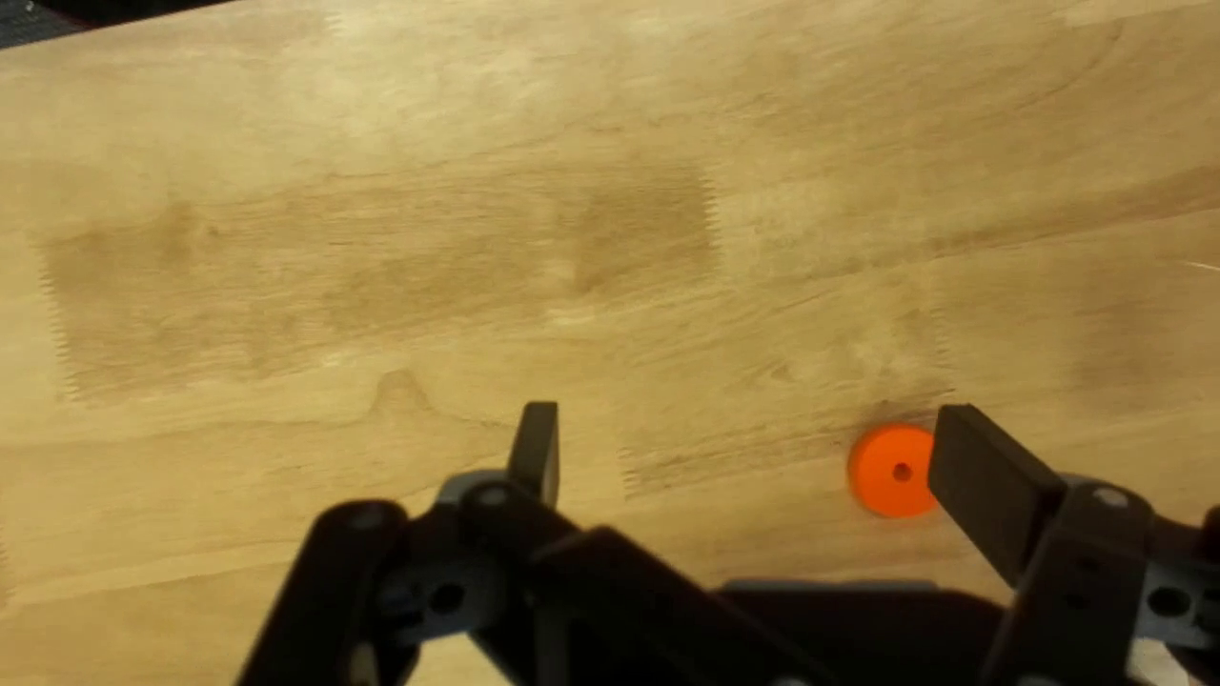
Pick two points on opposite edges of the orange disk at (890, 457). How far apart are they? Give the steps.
Actual span ≈ 3.7 cm
Endpoints: (888, 424), (894, 516)
Apparent span = sqrt((894 - 888)^2 + (516 - 424)^2) = 92 px
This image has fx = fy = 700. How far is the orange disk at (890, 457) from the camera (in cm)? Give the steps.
Distance = focal length * actual span / apparent span = 700 * 3.7 / 92 = 28.2 cm
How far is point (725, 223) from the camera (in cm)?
27.4
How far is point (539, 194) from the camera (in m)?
0.276
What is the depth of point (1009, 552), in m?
0.129
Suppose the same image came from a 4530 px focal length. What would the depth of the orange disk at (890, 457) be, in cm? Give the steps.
Distance = focal length * actual span / apparent span = 4530 * 3.7 / 92 = 182.2 cm
